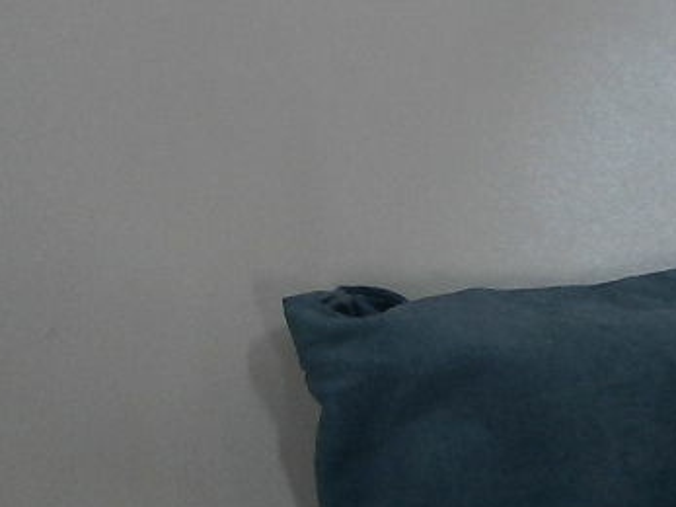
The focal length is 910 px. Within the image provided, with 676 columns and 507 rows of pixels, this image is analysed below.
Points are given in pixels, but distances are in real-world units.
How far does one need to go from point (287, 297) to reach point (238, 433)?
3.9cm

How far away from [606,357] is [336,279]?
0.253 ft

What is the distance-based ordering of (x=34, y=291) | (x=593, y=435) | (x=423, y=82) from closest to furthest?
(x=593, y=435) < (x=34, y=291) < (x=423, y=82)

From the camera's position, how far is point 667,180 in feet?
0.90

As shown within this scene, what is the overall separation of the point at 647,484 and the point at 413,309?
74mm

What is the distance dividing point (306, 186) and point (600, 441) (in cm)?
10.9

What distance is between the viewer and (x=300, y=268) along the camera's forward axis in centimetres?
25.8

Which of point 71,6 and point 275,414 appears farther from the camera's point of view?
point 71,6

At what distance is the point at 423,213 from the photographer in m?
0.27

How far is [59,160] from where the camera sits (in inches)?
10.40

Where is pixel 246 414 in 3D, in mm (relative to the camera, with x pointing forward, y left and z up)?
(242, 24, -42)

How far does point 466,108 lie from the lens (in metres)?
0.28

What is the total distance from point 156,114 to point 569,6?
0.456ft

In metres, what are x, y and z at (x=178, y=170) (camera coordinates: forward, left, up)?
(0.266, 0.046, 0.024)

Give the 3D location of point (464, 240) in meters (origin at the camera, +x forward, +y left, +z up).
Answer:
(0.264, -0.037, 0.004)

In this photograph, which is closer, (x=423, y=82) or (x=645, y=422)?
(x=645, y=422)

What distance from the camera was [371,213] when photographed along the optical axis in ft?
0.87

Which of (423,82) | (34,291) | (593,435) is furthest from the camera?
(423,82)

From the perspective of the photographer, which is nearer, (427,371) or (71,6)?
(427,371)

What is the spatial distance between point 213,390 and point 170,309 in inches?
1.01

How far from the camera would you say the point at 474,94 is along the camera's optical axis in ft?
0.92

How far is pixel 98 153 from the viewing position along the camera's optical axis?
0.27 meters

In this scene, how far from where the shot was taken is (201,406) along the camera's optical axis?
0.24 meters
